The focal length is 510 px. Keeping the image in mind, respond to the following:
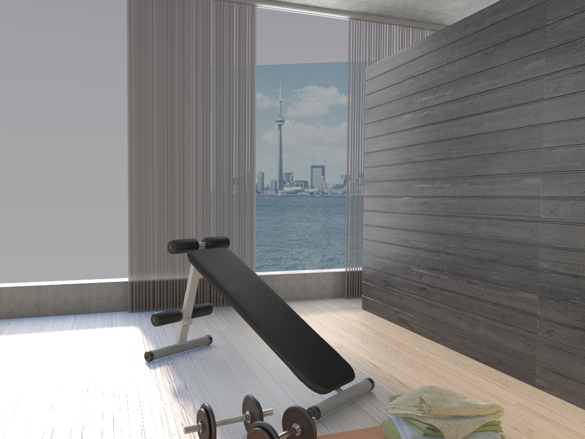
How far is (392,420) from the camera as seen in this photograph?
216 centimetres

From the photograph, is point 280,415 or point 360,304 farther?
point 360,304

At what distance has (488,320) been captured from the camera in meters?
3.05

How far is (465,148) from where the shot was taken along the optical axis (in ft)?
10.6

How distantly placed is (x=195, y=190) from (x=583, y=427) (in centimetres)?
331

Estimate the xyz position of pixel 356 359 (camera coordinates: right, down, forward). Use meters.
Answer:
(0.40, 0.87, 3.16)

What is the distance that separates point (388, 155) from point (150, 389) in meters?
2.53

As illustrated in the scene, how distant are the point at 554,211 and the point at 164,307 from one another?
10.4 ft

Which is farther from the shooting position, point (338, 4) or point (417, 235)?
point (338, 4)

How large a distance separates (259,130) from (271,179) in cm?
336

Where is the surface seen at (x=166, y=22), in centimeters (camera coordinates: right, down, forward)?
(-108, -168, 436)

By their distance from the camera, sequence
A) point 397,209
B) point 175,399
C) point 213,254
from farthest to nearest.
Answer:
point 397,209
point 213,254
point 175,399

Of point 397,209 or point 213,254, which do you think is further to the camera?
point 397,209

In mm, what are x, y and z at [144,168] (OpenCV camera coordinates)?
(-1261, -430, 4335)

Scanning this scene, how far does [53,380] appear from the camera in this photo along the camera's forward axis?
9.09 feet

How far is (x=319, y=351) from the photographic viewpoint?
261 centimetres

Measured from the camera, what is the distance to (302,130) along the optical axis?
34.0m

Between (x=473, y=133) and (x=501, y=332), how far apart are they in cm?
120

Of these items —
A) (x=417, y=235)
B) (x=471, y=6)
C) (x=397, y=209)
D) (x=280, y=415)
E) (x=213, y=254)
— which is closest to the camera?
(x=280, y=415)

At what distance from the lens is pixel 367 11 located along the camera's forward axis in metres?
4.85

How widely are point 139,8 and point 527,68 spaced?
3.11 metres

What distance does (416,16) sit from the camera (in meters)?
4.96

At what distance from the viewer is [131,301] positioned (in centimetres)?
436
